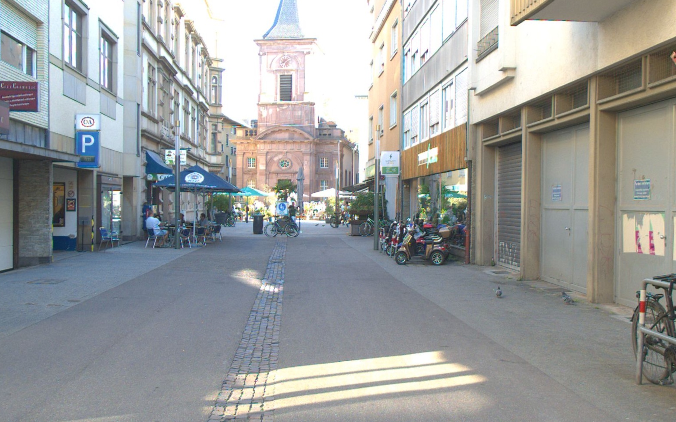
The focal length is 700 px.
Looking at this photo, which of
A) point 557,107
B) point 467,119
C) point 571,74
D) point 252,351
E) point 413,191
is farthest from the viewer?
point 413,191

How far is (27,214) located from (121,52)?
10149mm

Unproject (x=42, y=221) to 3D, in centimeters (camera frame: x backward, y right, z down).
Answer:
(-1815, -763, 27)

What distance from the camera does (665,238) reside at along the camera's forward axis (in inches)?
410

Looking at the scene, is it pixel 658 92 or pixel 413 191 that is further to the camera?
pixel 413 191

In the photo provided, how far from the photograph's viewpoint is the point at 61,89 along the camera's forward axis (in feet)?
64.0

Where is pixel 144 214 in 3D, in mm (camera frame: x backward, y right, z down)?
(-30291, -8352, 159)

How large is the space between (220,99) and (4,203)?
40.6 metres

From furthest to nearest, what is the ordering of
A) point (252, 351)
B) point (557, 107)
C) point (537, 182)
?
point (537, 182)
point (557, 107)
point (252, 351)

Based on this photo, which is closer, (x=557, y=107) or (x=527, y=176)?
(x=557, y=107)

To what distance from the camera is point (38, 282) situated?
13.8m

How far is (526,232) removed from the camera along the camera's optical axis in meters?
15.4

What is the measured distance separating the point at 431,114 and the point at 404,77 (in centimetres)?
632

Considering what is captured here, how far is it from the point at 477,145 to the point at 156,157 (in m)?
18.0

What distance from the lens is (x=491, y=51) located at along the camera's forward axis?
1700cm

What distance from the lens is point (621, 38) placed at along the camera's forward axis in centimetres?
1073

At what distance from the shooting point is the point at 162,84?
114 ft

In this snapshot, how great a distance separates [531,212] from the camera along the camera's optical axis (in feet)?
50.4

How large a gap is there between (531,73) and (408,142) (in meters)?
15.5

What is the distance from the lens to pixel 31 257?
1809 cm

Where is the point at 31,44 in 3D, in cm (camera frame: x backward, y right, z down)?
(-1735, -759, -393)

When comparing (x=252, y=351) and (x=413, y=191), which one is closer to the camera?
(x=252, y=351)

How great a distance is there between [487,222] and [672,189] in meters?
8.79
